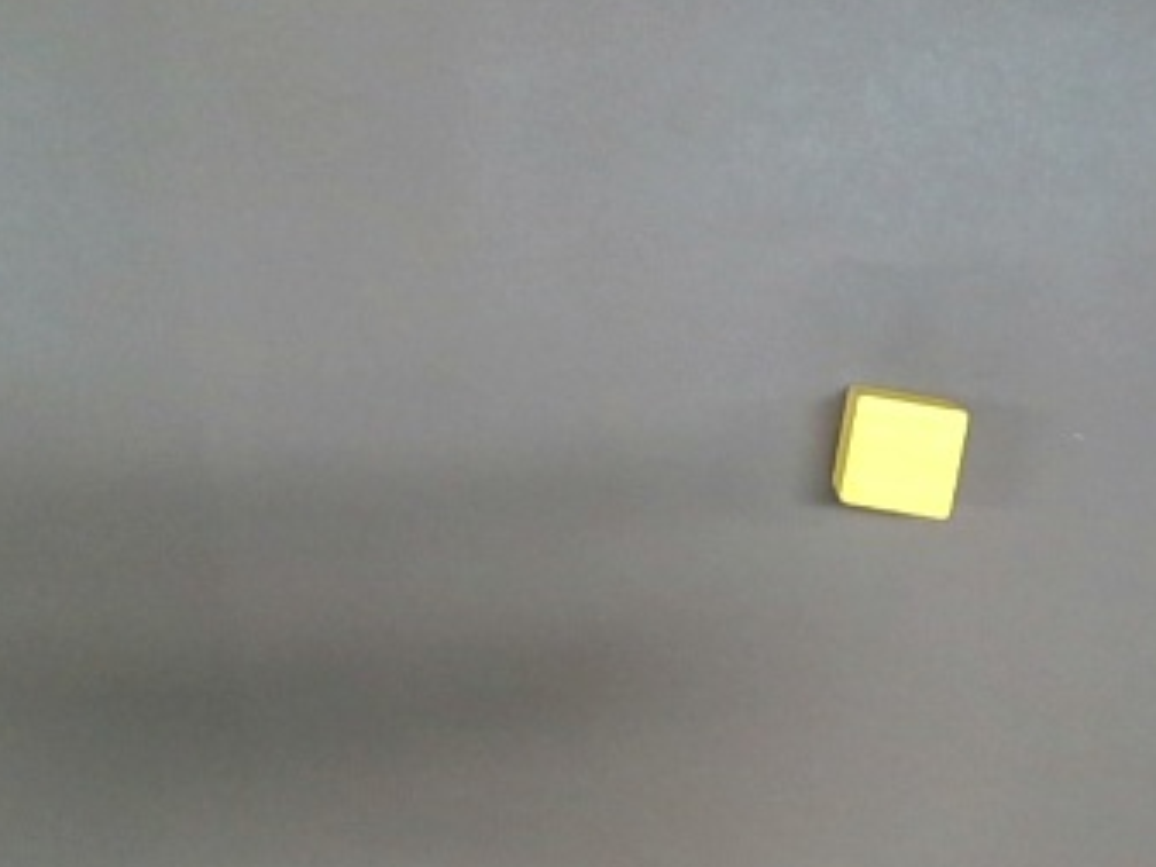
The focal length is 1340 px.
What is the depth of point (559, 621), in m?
0.65
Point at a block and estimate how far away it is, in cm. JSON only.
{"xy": [899, 455], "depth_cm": 59.2}
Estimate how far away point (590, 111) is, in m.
0.61
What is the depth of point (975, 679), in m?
0.66
